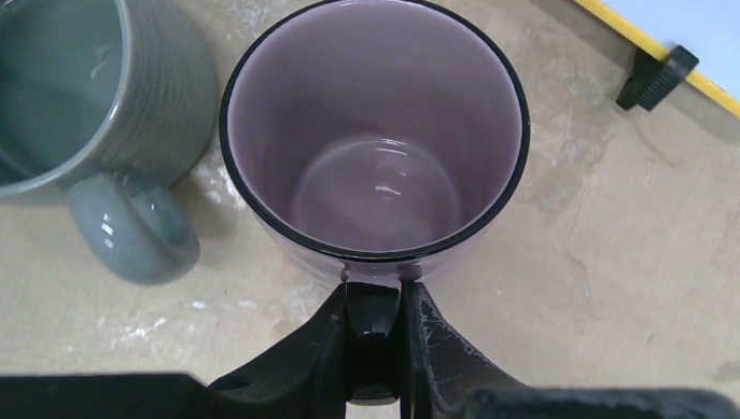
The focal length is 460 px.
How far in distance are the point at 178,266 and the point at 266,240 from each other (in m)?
0.062

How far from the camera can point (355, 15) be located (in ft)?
0.437

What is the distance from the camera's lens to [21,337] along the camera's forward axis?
223 millimetres

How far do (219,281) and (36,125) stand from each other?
0.102 metres

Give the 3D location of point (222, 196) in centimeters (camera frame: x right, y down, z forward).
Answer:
(-7.0, -0.6, 22.8)

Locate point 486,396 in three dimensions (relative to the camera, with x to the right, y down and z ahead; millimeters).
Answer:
(8, 13, 32)

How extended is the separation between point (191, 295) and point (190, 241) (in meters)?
0.051

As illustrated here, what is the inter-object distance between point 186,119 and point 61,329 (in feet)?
0.394

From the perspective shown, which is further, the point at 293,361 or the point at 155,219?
the point at 155,219

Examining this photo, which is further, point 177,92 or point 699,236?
point 699,236

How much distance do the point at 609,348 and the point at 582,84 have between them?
0.151 metres

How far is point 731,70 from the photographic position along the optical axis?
207 mm

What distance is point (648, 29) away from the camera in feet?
0.684

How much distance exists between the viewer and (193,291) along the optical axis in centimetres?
22.9

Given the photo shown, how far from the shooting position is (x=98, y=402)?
34mm

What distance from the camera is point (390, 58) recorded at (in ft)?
0.474

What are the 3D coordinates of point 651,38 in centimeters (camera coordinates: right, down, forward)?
(13.4, -8.2, 21.0)

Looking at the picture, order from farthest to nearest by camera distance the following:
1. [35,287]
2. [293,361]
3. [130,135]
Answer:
[35,287]
[130,135]
[293,361]

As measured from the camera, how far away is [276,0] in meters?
0.225

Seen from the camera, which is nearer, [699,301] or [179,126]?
[179,126]

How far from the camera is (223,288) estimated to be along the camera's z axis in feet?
0.757

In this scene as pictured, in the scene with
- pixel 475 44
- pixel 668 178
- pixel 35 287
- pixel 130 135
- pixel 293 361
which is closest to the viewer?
pixel 293 361

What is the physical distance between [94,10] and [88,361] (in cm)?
15.9
